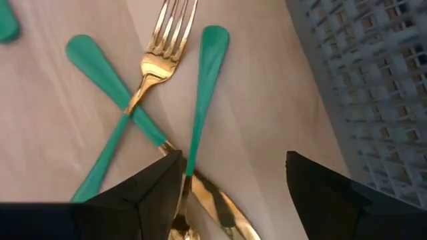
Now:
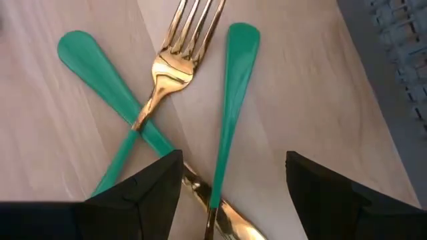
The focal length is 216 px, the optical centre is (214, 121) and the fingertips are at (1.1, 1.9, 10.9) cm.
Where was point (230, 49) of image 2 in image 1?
[203, 50]
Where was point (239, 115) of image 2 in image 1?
[209, 106]
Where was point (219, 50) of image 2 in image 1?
[196, 46]
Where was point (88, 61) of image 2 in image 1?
[90, 59]
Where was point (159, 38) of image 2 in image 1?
[146, 40]
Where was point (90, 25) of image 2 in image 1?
[92, 30]
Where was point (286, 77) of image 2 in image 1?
[252, 71]
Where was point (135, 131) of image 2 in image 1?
[127, 114]
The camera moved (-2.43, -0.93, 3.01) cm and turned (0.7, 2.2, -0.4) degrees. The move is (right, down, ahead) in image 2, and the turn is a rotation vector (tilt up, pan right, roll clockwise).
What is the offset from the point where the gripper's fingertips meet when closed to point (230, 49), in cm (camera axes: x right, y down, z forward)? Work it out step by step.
In image 1: (203, 50)
Lens distortion: small
Without the rotation = (203, 50) rotated by (-0.7, -2.2, 0.4) degrees = (195, 53)
Shift in x = 195 - 230 = -35 px
Pixels from centre = 195 - 214 = -19 px
Depth = (focal length * move right - pixels from centre * move ahead) / shift = (216 * (-2.43) - (-19) * 3.01) / (-35) = (-524.88 - (-57.19)) / (-35) = -467.69 / (-35) = 13.4 cm
Right of the camera = (x - centre x) * depth / focal length = (230 - 214) * 13.4 / 216 = 1.0 cm
Down from the camera = (y - centre y) * depth / focal length = (49 - 121) * 13.4 / 216 = -4.5 cm
From the fingertips = (right, down, depth) - fingertips = (1.0, -4.5, 13.4) - (1.1, 1.9, 10.9) = (-0.1, -6.4, 2.5) cm
Between the fingers? no
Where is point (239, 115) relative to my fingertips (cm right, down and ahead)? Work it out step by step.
In image 1: (209, 106)
Lens distortion: small
Without the rotation = (209, 106) rotated by (-0.7, -2.2, 0.4) degrees = (201, 109)
Shift in x = 201 - 239 = -38 px
Pixels from centre = 201 - 214 = -13 px
Depth = (focal length * move right - pixels from centre * move ahead) / shift = (216 * (-2.43) - (-13) * 3.01) / (-38) = (-524.88 - (-39.13)) / (-38) = -485.75 / (-38) = 12.8 cm
Right of the camera = (x - centre x) * depth / focal length = (239 - 214) * 12.8 / 216 = 1.5 cm
Down from the camera = (y - centre y) * depth / focal length = (115 - 121) * 12.8 / 216 = -0.4 cm
From the fingertips = (right, down, depth) - fingertips = (1.5, -0.4, 12.8) - (1.1, 1.9, 10.9) = (0.4, -2.3, 1.9) cm
Between the fingers? no
